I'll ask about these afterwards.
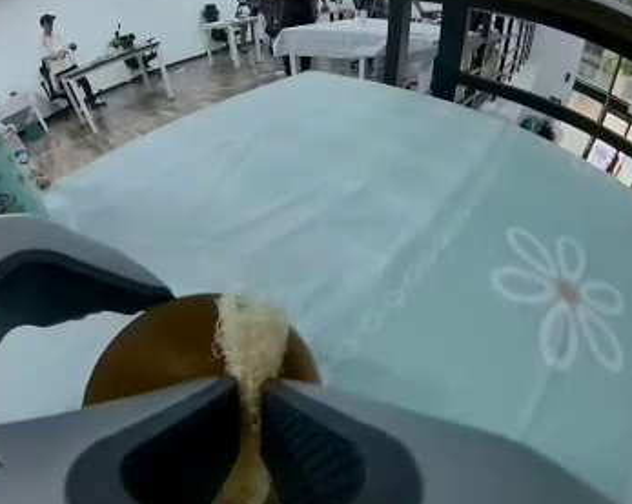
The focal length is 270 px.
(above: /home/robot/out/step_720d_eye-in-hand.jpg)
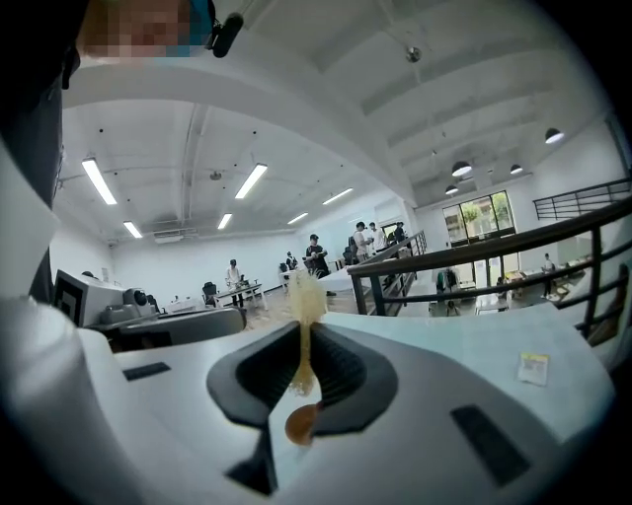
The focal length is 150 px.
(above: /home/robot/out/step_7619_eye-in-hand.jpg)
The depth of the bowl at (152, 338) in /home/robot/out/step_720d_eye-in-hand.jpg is 14.0 centimeters.
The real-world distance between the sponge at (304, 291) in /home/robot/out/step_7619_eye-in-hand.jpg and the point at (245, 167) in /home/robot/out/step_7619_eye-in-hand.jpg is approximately 393.8 centimeters.
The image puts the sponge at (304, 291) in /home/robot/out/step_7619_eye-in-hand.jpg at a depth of 11.6 centimeters.
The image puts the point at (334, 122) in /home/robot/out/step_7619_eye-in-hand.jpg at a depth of 115.9 centimeters.
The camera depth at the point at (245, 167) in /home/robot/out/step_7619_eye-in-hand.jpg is 315.0 centimeters.
